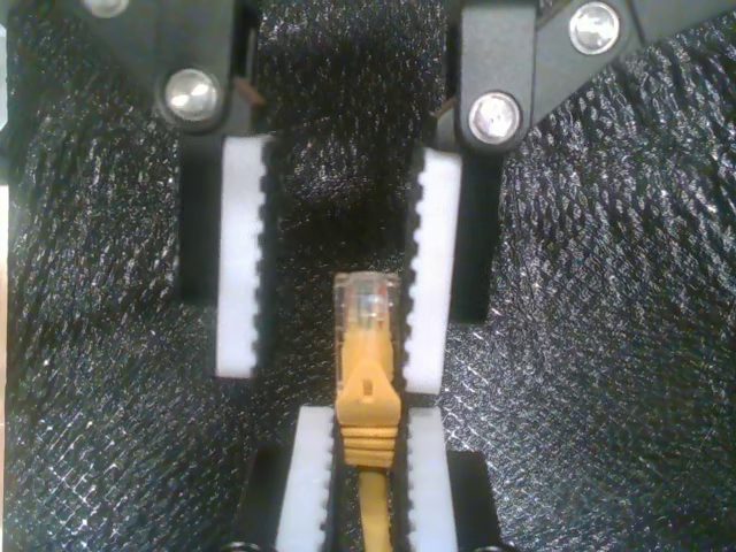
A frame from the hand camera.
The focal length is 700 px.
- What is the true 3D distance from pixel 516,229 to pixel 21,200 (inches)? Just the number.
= 11.8
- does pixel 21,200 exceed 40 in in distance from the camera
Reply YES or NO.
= NO
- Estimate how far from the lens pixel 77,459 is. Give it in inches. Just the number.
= 16.1
